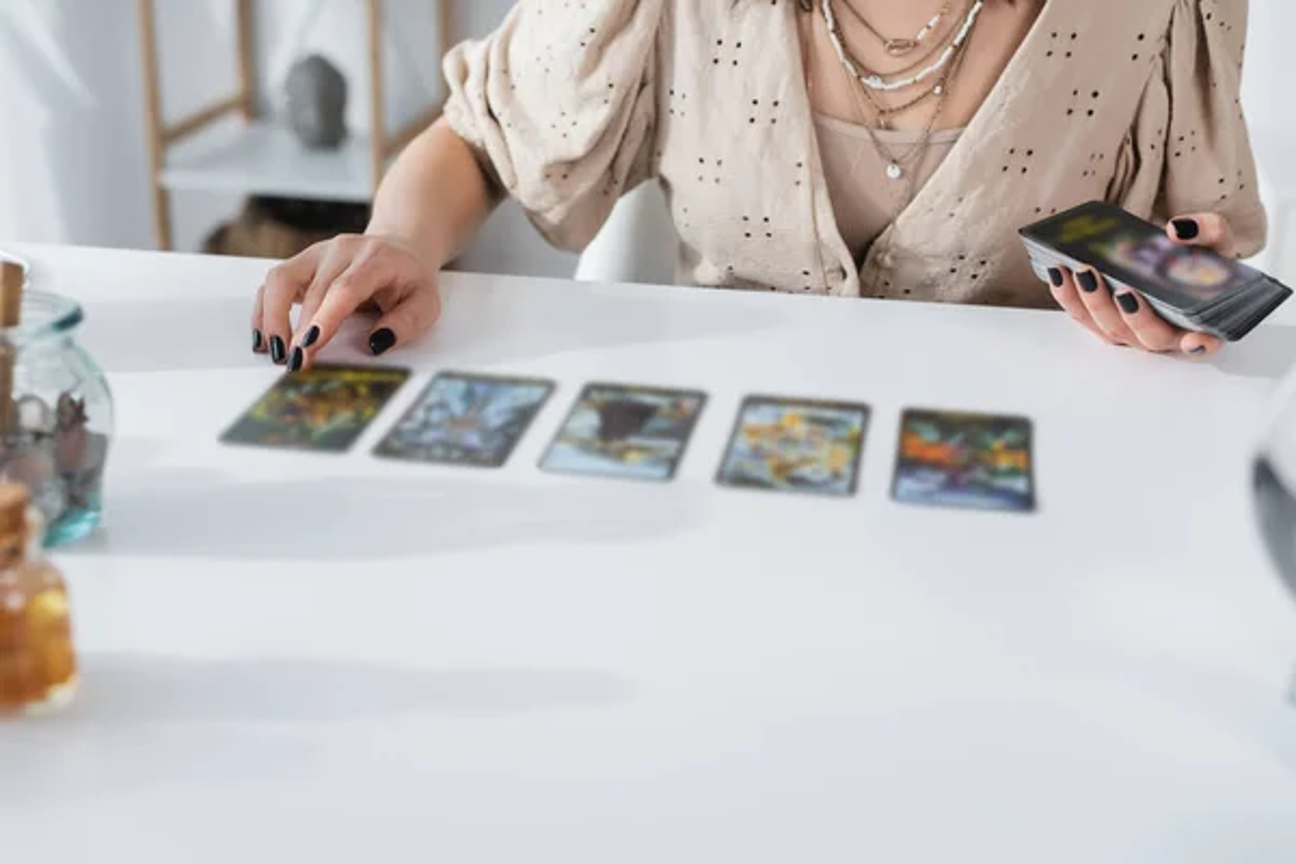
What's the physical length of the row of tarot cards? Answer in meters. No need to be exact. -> Roughly 0.4 m
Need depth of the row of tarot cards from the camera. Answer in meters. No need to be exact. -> Roughly 1.3 m
